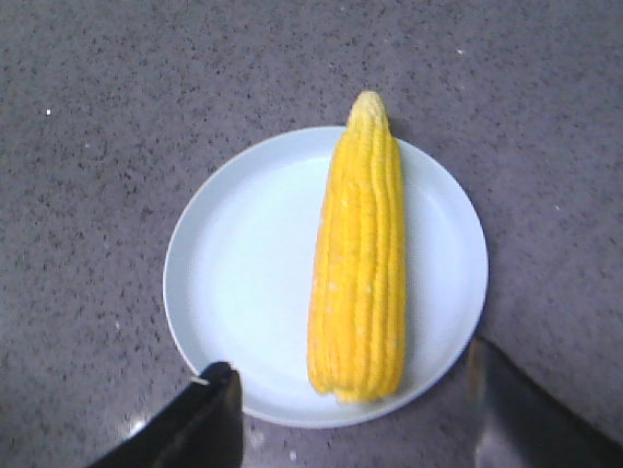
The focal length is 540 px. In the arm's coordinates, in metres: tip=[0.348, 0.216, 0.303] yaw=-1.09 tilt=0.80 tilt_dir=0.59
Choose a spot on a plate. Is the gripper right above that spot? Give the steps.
Plate: pixel (238, 259)
Where the gripper would land: (400, 459)
Error right in the image ~ -0.092 m
Error up in the image ~ 0.116 m
Image right, in the arm's axes = (cos(yaw), sin(yaw)) = (cos(-1.09), sin(-1.09)) = (0.462, -0.887)
Image up, in the arm's axes = (-sin(yaw), cos(yaw)) = (0.887, 0.462)
Move = error right * image right + error up * image up = -0.092 * (0.462, -0.887) + 0.116 * (0.887, 0.462) = (0.060, 0.135) m
New position = tip + move = (0.348, 0.216) + (0.060, 0.135) = (0.408, 0.351) m
Length of the move = sqrt(0.060**2 + 0.135**2) = 0.148 m
Lined up (within 0.02 m)? 0.148 >= 0.02, so no
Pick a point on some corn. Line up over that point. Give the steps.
Corn: pixel (357, 295)
Where the gripper would land: (400, 459)
Error right in the image ~ -0.015 m
Error up in the image ~ 0.073 m
Image right, in the arm's axes = (cos(yaw), sin(yaw)) = (cos(-1.09), sin(-1.09)) = (0.462, -0.887)
Image up, in the arm's axes = (-sin(yaw), cos(yaw)) = (0.887, 0.462)
Move = error right * image right + error up * image up = -0.015 * (0.462, -0.887) + 0.073 * (0.887, 0.462) = (0.058, 0.047) m
New position = tip + move = (0.348, 0.216) + (0.058, 0.047) = (0.406, 0.263) m
Length of the move = sqrt(0.058**2 + 0.047**2) = 0.075 m
Lined up before the move (within 0.02 m)? 0.075 >= 0.02, so no
